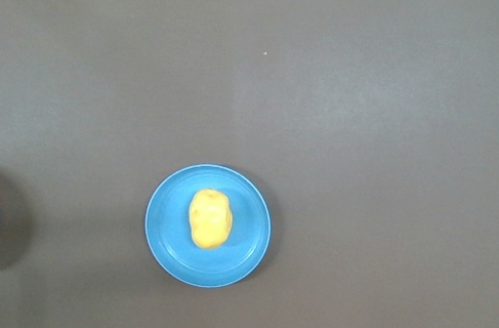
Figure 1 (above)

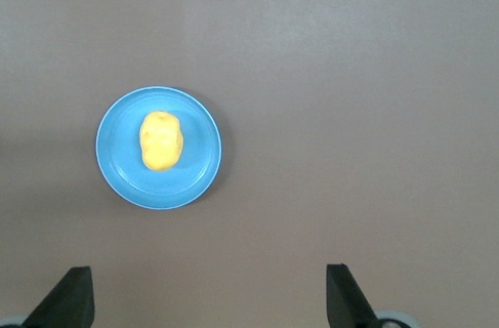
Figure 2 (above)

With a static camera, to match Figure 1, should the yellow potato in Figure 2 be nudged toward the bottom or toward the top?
toward the bottom
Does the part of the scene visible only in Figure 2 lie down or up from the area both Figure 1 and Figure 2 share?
down
